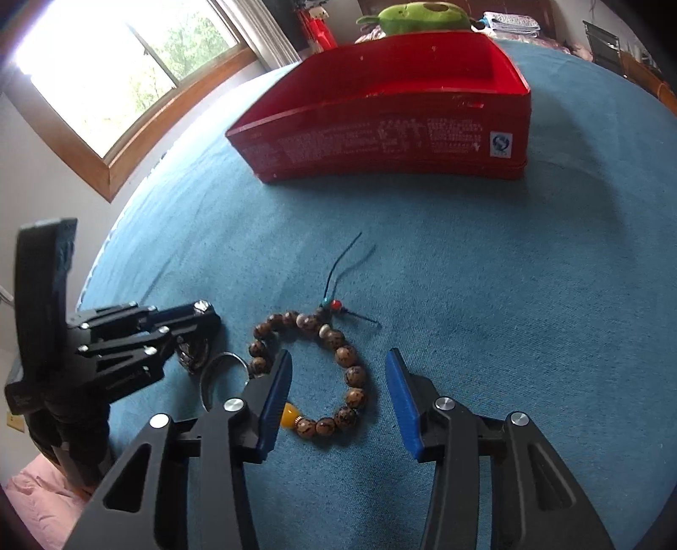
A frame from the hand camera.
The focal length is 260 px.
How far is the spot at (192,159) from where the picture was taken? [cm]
39.7
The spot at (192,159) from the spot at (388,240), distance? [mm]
448
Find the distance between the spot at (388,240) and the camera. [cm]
15.7
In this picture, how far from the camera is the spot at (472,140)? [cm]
12.7
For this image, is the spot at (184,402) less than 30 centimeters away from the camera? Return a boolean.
True
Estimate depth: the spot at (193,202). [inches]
11.5
